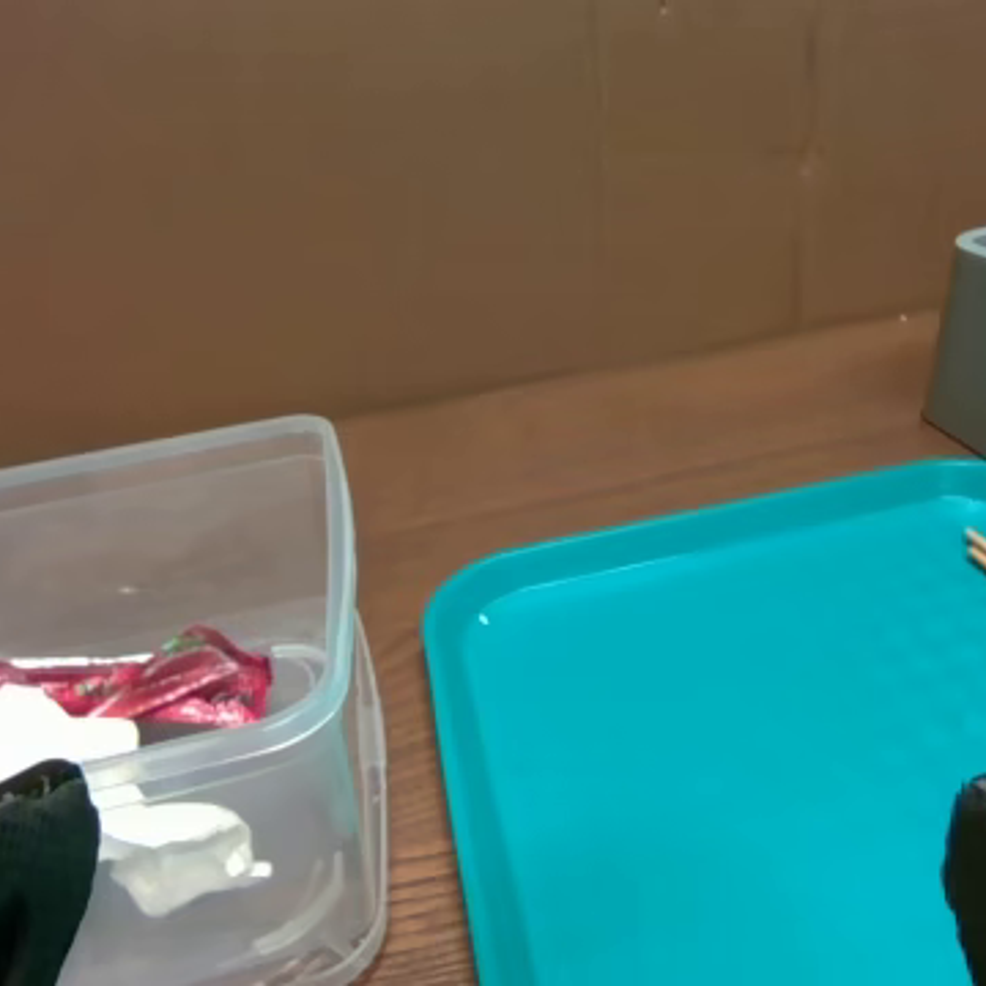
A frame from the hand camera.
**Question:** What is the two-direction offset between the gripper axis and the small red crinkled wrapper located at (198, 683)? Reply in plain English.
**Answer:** You'd move 4.8 in to the left and 5.3 in down.

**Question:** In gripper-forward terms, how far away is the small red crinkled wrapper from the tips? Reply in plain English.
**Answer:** 7.7 in from the fingertips.

